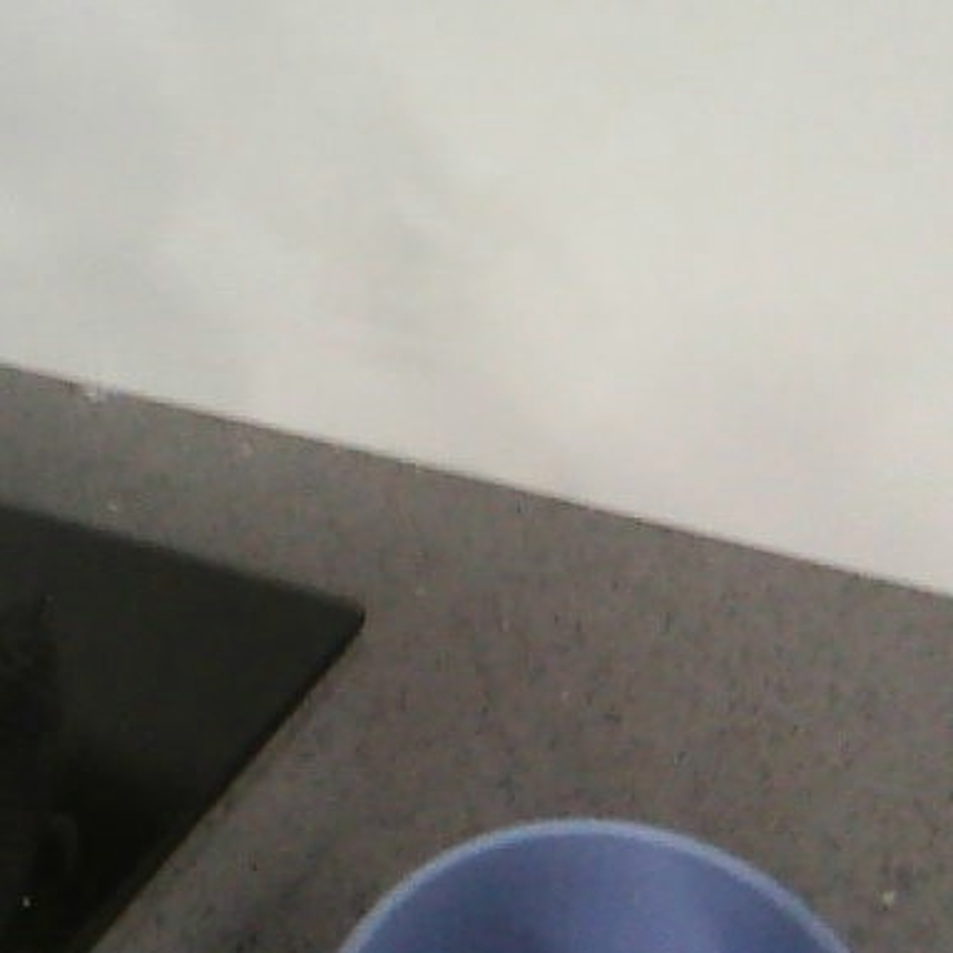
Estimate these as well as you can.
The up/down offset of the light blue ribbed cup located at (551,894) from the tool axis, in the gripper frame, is 10.0 centimeters down.
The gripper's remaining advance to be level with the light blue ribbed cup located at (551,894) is 7.5 centimeters.
